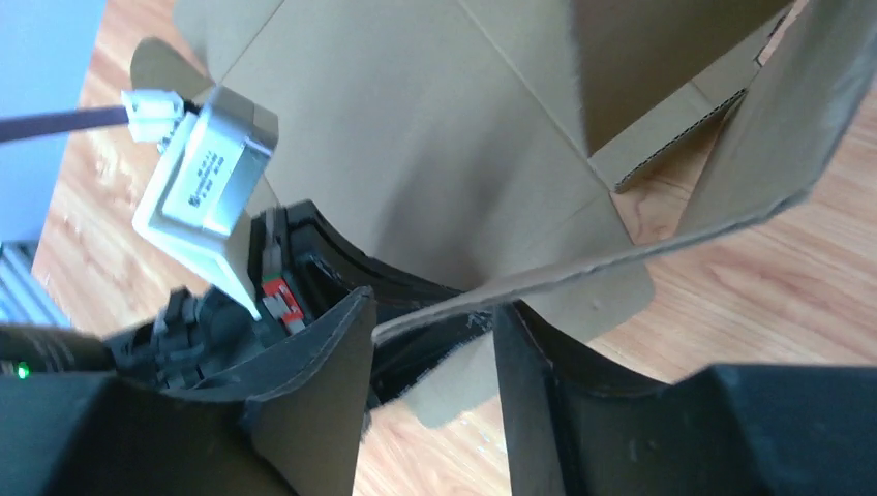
The fingertips would draw level with the box at x=446, y=114 after a forward move of 14.9cm.
Seen from the wrist camera, the box at x=446, y=114 is offset from the fingertips by 1.3cm right.
